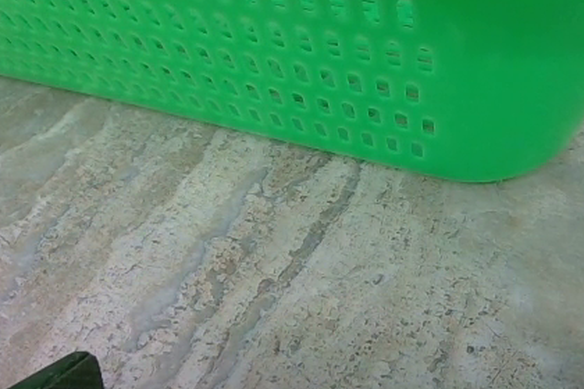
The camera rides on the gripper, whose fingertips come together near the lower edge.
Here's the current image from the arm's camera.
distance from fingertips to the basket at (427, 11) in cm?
6.9 cm
